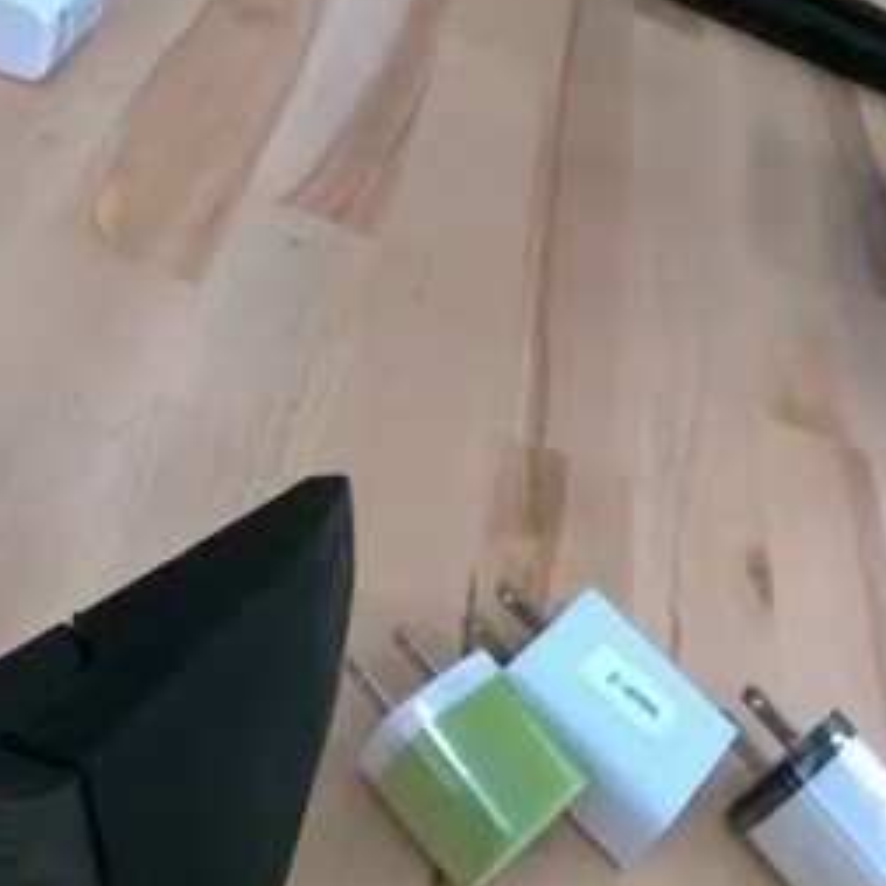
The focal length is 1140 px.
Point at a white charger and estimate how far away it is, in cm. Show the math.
Position in the image: (831, 817)
Opposite edges: (758, 847), (870, 747)
Apparent size = sqrt((870 - 758)^2 + (847 - 747)^2) = 150 px
Physical size: about 3.3 cm
Depth = focal length * physical size / apparent size = 1140 * 3.3 / 150 = 25.1 cm
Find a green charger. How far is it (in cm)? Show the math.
Position in the image: (474, 772)
Opposite edges: (385, 797), (515, 691)
Apparent size = sqrt((515 - 385)^2 + (797 - 691)^2) = 168 px
Physical size: about 3.2 cm
Depth = focal length * physical size / apparent size = 1140 * 3.2 / 168 = 21.7 cm
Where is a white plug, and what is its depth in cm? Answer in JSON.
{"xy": [5, 12], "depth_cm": 32.8}
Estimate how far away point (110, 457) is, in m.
0.262
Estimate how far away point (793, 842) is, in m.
0.245
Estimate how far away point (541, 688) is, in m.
0.239
